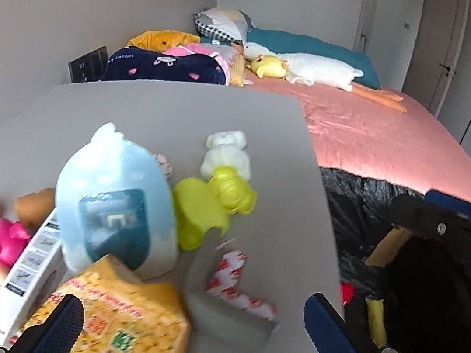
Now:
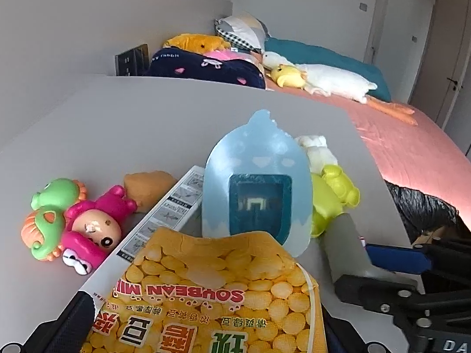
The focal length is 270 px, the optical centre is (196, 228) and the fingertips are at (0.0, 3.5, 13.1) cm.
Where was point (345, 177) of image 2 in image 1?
[241, 179]
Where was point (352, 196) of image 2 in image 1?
[248, 201]
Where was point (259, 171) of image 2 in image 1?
[106, 189]
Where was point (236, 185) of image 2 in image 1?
[86, 206]
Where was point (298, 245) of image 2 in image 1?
[164, 261]
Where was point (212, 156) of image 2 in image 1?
[62, 180]
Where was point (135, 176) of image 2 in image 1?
[23, 199]
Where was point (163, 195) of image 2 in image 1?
[45, 219]
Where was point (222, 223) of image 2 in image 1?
[79, 244]
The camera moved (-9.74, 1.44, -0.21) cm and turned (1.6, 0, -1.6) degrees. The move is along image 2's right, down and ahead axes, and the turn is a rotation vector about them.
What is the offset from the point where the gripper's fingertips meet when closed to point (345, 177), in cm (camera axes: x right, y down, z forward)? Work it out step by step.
In image 1: (241, 179)
Lens distortion: too large to triangulate
Estimated depth ≈ 21.3 cm
Right of the camera ≈ 13.4 cm
Down from the camera ≈ -4.6 cm
From the fingertips = (right, down, depth) − fingertips = (13.4, -4.6, 21.3) − (0.0, 3.5, 13.1) = (13.4, -8.1, 8.2) cm
Between the fingers? no
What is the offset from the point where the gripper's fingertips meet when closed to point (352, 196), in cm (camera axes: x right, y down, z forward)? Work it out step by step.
In image 1: (248, 201)
Lens distortion: too large to triangulate
Estimated depth ≈ 20.8 cm
Right of the camera ≈ 13.8 cm
Down from the camera ≈ -2.8 cm
From the fingertips = (right, down, depth) − fingertips = (13.8, -2.8, 20.8) − (0.0, 3.5, 13.1) = (13.8, -6.3, 7.7) cm
Between the fingers? no
